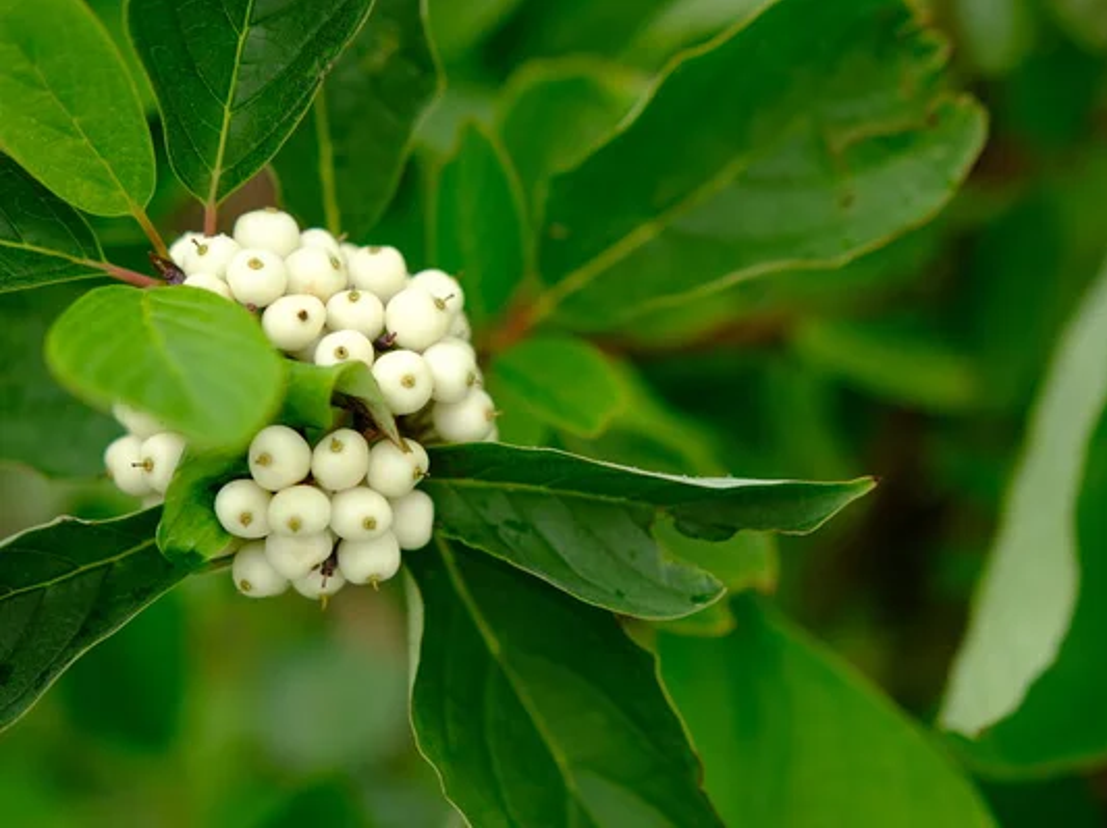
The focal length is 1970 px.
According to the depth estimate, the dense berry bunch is 24.8 cm from the camera.
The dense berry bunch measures 4.9 cm across.
